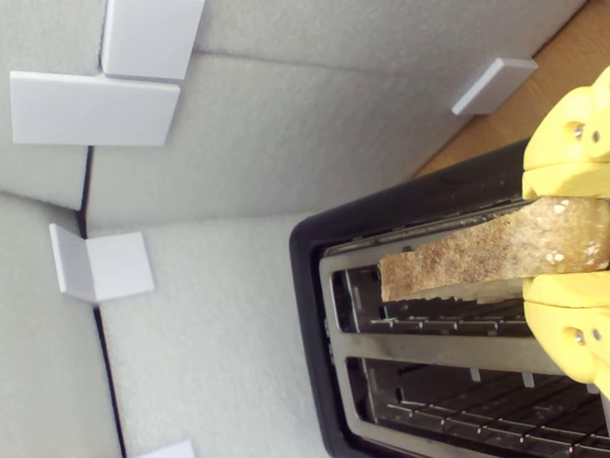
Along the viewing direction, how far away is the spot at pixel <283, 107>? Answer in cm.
38.1 cm

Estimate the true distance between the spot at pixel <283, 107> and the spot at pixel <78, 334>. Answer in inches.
9.9 in

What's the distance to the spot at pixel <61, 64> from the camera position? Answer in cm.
27.2 cm

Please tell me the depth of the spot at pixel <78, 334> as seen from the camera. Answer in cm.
38.3 cm

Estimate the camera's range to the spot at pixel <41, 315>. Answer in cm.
37.0 cm

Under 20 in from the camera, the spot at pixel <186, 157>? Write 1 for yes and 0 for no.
1

